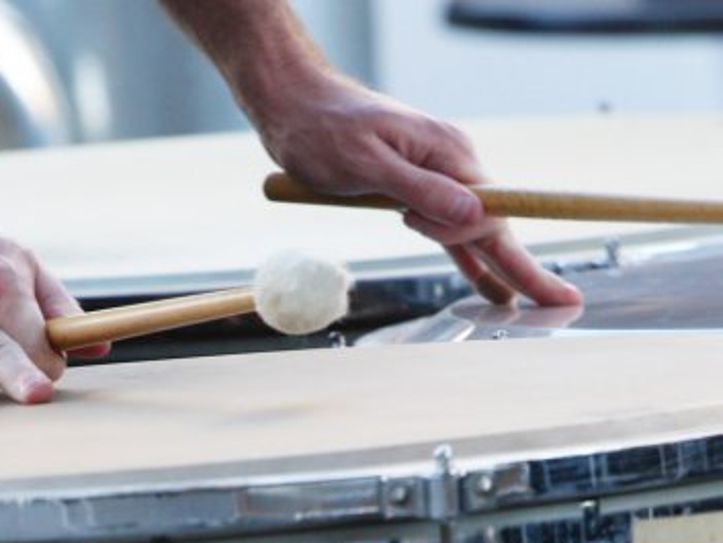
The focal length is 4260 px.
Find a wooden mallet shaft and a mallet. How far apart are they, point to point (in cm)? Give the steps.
Wooden mallet shaft: at (148, 318), depth ≈ 208.7 cm
Mallet: at (269, 296), depth ≈ 200.6 cm
Difference in the image plane ≈ 5.7 cm
Depth difference = 208.7 − 200.6 = 8.1 cm
Straight-line distance = √(difference in the image plane² + depth difference²) = √(5.7² + 8.1²) = 9.9 cm
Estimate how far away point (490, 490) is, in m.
1.811
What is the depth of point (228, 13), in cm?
270.8
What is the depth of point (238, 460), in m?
1.827
